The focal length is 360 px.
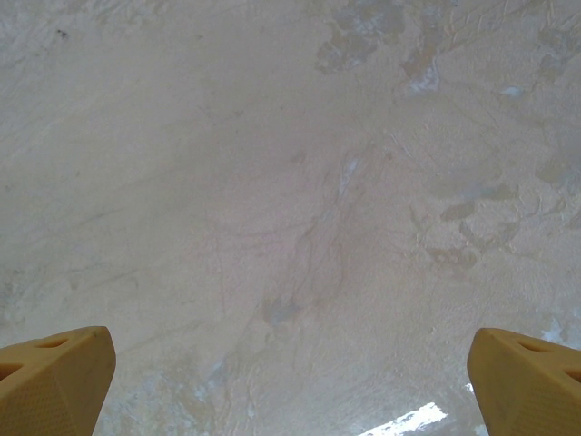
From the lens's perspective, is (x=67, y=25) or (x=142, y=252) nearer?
(x=142, y=252)

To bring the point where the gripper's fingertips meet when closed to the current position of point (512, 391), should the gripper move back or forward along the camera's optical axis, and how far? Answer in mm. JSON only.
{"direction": "back", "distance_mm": 17}

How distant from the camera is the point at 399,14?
8.46 inches

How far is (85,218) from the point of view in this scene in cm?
24.6

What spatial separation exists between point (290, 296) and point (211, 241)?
0.060 meters

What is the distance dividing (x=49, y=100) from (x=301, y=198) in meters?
0.202

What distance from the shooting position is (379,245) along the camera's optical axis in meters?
0.207

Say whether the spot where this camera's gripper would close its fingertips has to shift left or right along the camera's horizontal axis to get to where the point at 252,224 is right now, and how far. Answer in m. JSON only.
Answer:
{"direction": "left", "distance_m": 0.023}

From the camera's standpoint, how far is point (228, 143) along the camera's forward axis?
230 millimetres

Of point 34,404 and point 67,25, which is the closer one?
point 34,404

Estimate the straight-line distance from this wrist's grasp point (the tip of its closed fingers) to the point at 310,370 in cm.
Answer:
12.9

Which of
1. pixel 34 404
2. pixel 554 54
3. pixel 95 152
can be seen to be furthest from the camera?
pixel 95 152

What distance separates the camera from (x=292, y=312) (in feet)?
0.701

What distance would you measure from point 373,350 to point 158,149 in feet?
0.609

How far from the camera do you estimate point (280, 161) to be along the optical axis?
0.222 metres

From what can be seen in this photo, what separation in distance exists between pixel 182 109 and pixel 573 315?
25.8cm

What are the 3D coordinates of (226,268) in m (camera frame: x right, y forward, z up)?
(-0.039, 0.224, -0.033)

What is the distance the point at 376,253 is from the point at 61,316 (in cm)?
21.6

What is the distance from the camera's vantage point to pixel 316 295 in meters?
0.212

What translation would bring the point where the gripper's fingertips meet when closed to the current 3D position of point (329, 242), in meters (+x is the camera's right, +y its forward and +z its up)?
(0.024, 0.119, 0.018)

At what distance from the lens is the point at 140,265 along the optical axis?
9.27 inches

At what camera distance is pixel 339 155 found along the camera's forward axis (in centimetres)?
21.5

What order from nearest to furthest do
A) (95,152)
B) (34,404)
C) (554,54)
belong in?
(34,404) < (554,54) < (95,152)

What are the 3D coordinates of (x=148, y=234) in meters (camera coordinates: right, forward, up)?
(-0.093, 0.236, -0.013)

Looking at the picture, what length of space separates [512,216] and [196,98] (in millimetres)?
204

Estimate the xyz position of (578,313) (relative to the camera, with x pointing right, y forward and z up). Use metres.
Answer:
(0.151, 0.185, -0.051)

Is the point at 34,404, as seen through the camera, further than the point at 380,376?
No
